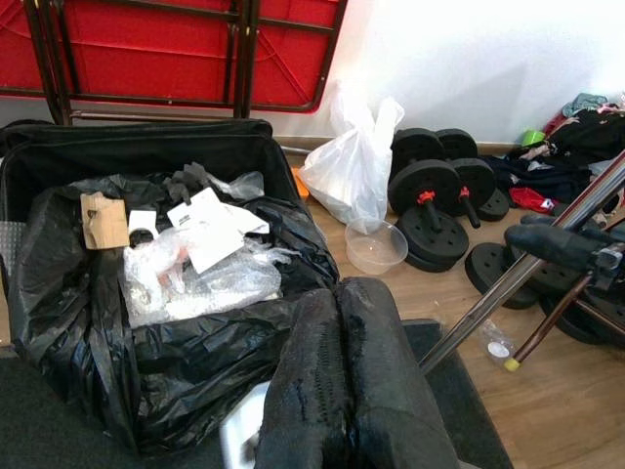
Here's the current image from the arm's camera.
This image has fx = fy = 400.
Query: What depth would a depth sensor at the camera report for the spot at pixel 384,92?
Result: Around 124.1 centimetres.
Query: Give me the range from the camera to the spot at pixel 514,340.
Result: I'd estimate 99.7 centimetres.
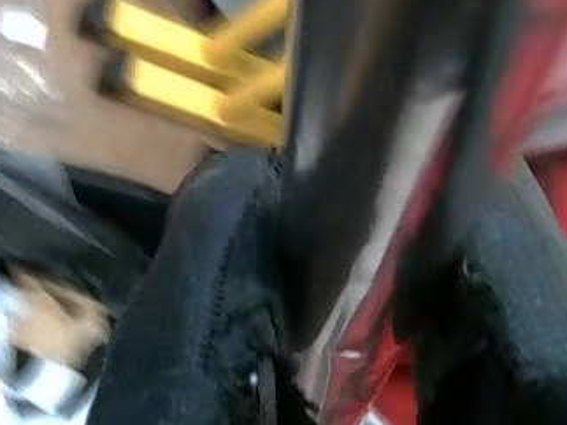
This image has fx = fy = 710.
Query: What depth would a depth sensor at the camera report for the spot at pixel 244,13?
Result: Around 89.9 centimetres.
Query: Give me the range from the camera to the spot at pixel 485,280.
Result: I'd estimate 6.5 centimetres.
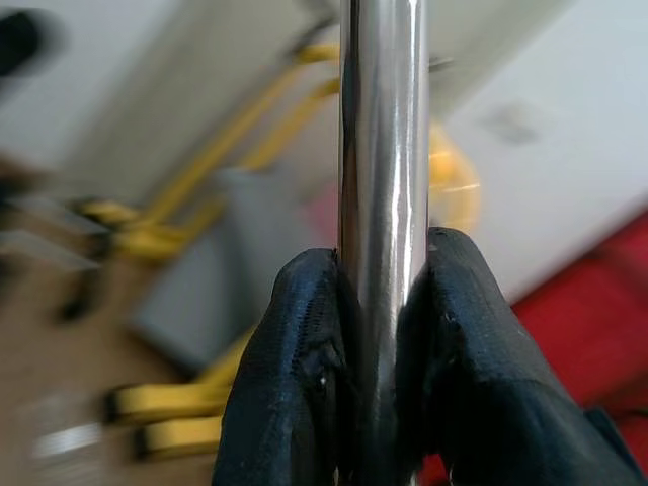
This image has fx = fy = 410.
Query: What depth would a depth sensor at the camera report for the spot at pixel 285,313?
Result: Around 7.0 centimetres.
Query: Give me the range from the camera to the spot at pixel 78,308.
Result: I'd estimate 87.5 centimetres.
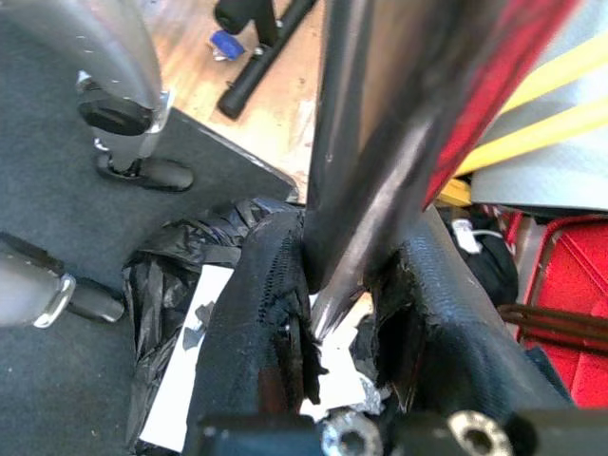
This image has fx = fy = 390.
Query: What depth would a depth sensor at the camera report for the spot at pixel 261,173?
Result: Around 84.1 centimetres.
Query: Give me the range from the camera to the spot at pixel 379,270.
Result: I'd estimate 7.4 centimetres.
